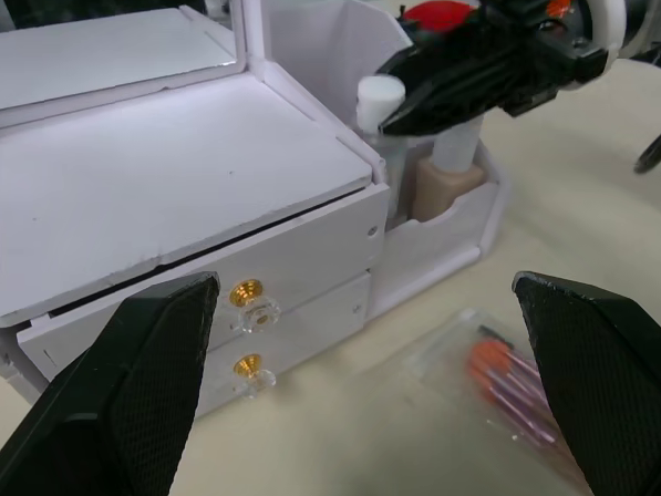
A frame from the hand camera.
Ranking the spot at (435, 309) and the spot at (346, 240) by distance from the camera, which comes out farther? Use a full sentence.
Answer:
Between the spot at (435, 309) and the spot at (346, 240), the object deeper in the scene is the spot at (435, 309).
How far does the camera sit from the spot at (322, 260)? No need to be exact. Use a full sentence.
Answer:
The range from the camera to the spot at (322, 260) is 8 inches.
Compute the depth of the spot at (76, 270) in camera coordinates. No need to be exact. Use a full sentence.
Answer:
The camera is separated from the spot at (76, 270) by 6 inches.
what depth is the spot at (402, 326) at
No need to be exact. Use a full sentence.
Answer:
The spot at (402, 326) has a depth from the camera of 11 inches.
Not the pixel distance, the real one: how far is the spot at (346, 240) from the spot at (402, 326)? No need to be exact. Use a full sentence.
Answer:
From the spot at (346, 240) to the spot at (402, 326) it is 4 inches.
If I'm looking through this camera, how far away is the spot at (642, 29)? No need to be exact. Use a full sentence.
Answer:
The spot at (642, 29) sits 8 inches from the camera.
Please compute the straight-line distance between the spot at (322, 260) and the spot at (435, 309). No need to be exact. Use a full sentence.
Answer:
The 3D distance between the spot at (322, 260) and the spot at (435, 309) comes to 5 inches.
